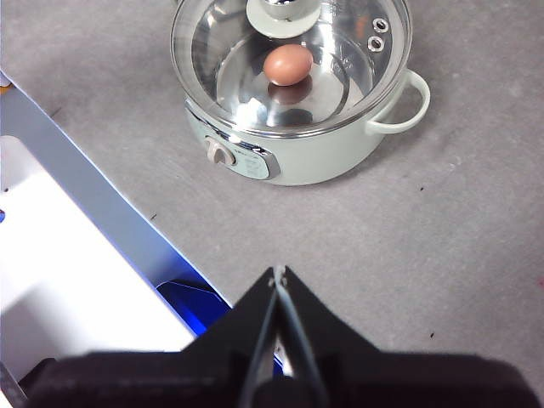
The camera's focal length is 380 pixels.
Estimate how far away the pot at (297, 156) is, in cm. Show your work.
Actual size ≈ 23.5 cm
Edges: (184, 93), (430, 93)
Size in the image = 430 − 184 = 246 px
Depth = focal length × actual size ÷ size in the image = 380 × 23.5 ÷ 246 = 36.3 cm
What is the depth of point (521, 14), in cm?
53.2
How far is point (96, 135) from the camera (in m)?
0.523
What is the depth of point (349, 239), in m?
0.450
